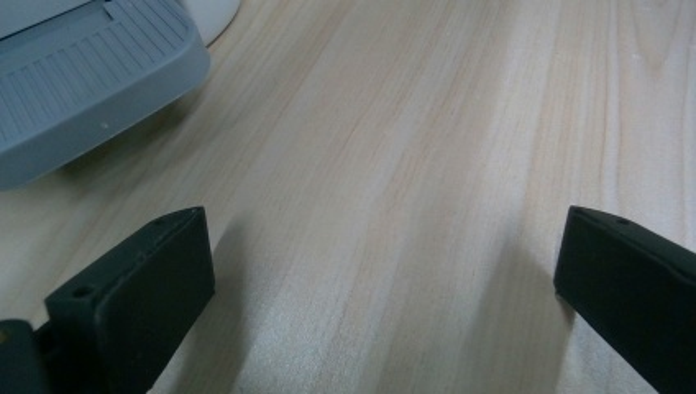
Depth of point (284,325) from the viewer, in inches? 3.6 in
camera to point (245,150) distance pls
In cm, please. 11.6 cm
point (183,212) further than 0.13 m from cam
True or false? false
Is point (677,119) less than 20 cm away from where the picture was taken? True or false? true
